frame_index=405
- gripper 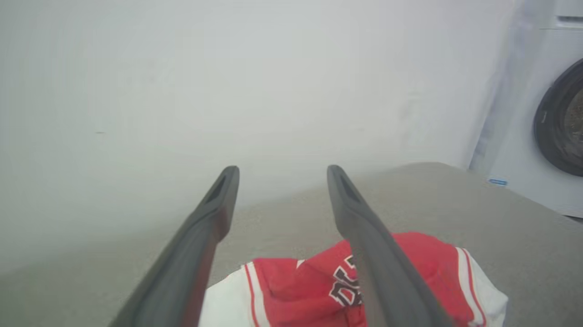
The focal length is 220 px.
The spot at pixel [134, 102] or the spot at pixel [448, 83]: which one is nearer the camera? the spot at pixel [134, 102]
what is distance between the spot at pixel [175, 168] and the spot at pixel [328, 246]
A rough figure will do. 0.38m
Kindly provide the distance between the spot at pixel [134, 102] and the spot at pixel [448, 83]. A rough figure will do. 0.87m
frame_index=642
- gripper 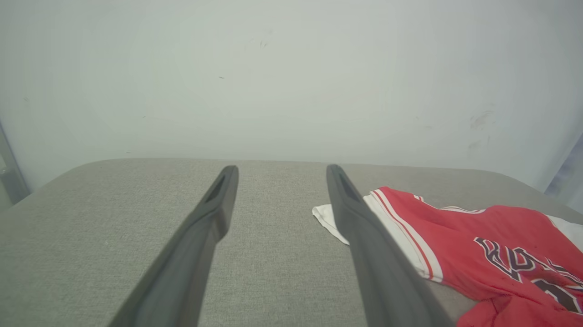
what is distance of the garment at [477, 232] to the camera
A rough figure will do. 0.30m
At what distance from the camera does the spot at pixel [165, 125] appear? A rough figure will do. 0.60m
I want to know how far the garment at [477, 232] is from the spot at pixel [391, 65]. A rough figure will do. 0.48m
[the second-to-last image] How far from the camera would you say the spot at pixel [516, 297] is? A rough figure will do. 0.26m
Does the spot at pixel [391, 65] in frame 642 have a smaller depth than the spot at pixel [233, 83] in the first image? no
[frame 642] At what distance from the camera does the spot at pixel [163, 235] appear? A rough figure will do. 0.27m
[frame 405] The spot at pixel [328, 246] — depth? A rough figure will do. 0.34m
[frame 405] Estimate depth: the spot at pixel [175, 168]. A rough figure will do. 0.51m
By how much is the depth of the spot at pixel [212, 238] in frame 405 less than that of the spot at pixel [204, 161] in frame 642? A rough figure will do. 0.41m
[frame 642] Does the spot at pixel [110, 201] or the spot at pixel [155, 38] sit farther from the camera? the spot at pixel [155, 38]
